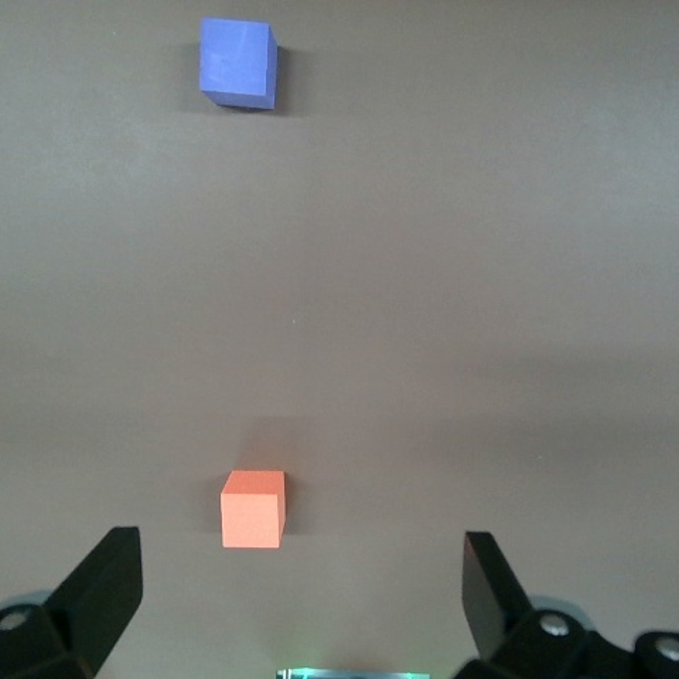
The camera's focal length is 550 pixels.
the blue block lateral position vs fingertips - Left by 81 millimetres
axial distance tip to the blue block - 356 millimetres
hand-cam up/down offset from the gripper's centerline to the blue block - Up by 257 millimetres
